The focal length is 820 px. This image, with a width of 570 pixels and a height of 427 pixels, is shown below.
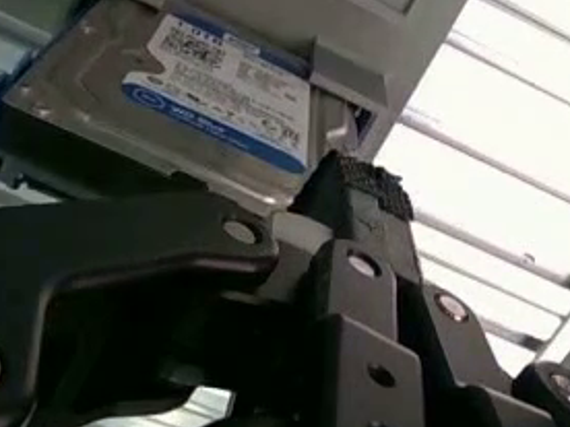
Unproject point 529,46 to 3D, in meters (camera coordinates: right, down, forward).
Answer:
(0.104, -0.071, 0.347)

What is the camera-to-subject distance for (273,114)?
27.2cm

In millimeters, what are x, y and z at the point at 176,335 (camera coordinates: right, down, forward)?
(-15, 16, 110)

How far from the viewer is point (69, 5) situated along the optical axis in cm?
30.0

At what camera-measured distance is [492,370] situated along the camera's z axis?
0.390 feet

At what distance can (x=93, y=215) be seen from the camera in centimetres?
10.5

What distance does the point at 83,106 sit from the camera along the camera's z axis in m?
0.21

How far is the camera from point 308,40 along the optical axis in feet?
1.12

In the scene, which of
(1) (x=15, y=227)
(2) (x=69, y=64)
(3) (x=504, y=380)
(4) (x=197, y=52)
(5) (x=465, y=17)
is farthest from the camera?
(5) (x=465, y=17)

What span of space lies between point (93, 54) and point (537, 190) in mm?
222

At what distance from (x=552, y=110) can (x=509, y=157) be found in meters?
0.03

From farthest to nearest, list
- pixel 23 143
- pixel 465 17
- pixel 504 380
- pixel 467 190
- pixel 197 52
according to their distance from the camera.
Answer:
1. pixel 467 190
2. pixel 465 17
3. pixel 197 52
4. pixel 23 143
5. pixel 504 380

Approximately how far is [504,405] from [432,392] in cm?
1.4

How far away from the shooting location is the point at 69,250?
96 millimetres

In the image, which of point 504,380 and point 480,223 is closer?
point 504,380

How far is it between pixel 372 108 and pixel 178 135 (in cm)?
11.1

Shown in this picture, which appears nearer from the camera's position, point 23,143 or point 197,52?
point 23,143

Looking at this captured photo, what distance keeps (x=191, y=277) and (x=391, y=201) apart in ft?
0.22

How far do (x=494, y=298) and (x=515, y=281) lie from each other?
13 millimetres

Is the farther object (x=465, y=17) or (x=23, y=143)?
(x=465, y=17)

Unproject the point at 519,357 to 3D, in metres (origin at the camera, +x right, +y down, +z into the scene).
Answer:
(0.122, 0.075, 0.421)

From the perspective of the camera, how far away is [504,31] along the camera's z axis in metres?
0.34

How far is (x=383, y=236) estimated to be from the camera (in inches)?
5.84
